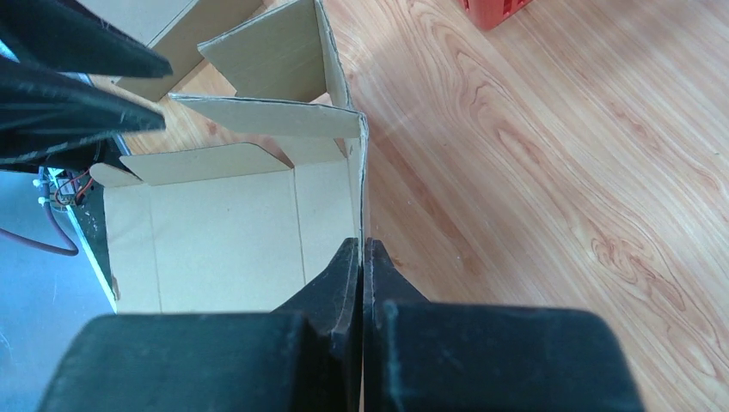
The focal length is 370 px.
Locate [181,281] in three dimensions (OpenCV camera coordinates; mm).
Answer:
(-192, 84, 395)

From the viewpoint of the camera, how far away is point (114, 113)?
0.607 feet

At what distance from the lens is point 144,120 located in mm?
194

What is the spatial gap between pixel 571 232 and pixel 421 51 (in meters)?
0.218

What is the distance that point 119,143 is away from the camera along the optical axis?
1.552 ft

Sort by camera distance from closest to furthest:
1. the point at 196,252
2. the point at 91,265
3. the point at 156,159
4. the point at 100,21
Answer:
1. the point at 100,21
2. the point at 156,159
3. the point at 196,252
4. the point at 91,265

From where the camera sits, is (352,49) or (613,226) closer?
(613,226)

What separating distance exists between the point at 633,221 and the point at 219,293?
39.0 centimetres

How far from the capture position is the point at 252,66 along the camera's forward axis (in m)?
0.189

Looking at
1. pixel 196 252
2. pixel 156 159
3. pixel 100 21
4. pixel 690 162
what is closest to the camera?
pixel 100 21

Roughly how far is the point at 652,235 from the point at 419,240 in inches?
7.52

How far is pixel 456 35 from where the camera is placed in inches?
13.86

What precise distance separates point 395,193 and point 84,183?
0.411 metres

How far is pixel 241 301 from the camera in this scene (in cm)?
38.0

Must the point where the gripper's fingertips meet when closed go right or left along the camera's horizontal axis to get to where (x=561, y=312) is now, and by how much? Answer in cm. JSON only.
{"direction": "right", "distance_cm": 2.5}

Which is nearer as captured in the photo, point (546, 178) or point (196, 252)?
point (546, 178)

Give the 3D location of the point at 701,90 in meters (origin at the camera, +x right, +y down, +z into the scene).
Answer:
(0.273, -0.091, 0.292)

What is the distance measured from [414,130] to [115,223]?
1.151 feet

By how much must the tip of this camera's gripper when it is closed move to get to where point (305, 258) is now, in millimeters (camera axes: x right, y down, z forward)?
(-48, 36, 212)

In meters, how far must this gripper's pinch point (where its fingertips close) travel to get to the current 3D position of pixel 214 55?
0.114

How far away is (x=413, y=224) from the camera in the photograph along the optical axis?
358mm

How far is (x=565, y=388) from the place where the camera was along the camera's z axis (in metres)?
0.030

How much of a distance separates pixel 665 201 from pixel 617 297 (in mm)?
87

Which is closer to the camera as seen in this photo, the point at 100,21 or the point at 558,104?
the point at 100,21

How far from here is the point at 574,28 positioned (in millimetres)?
321

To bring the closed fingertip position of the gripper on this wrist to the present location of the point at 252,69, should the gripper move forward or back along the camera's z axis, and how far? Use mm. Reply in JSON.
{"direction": "forward", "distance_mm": 41}

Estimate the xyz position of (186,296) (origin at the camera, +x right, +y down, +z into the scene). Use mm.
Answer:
(-186, 100, 394)
